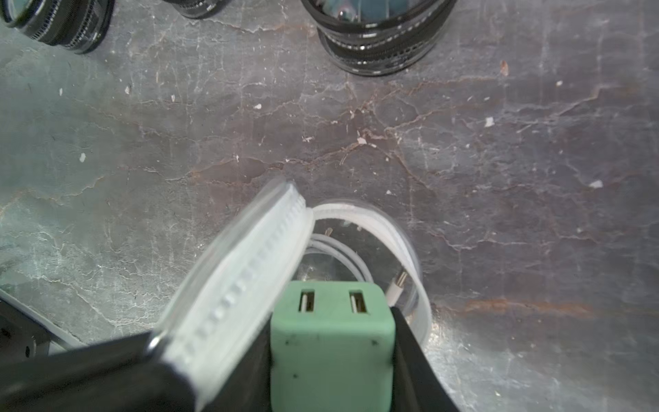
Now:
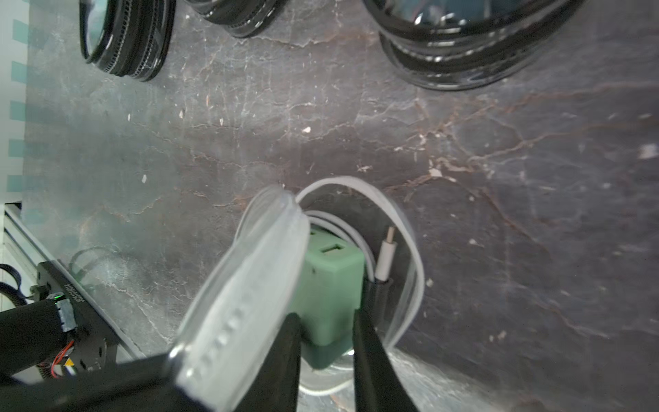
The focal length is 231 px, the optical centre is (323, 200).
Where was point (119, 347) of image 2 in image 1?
[52, 343]
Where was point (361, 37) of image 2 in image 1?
[303, 29]
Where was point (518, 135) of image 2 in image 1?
[416, 111]
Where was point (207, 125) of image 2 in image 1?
[158, 101]
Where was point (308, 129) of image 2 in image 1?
[259, 106]
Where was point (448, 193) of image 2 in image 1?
[371, 156]
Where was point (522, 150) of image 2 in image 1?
[419, 122]
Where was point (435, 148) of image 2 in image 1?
[361, 121]
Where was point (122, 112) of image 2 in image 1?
[51, 85]
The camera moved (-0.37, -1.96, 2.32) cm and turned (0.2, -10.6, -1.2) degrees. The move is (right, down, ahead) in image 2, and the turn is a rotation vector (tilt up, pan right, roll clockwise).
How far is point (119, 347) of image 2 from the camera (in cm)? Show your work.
Same point in image 1: (52, 343)
Lens distortion: small, but non-square pixels can throw off triangulation
Depth by eye ≈ 24.3 cm
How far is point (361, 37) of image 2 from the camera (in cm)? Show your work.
Same point in image 1: (303, 29)
Lens distortion: small, but non-square pixels can throw off triangulation
Depth by eye ≈ 11.8 cm
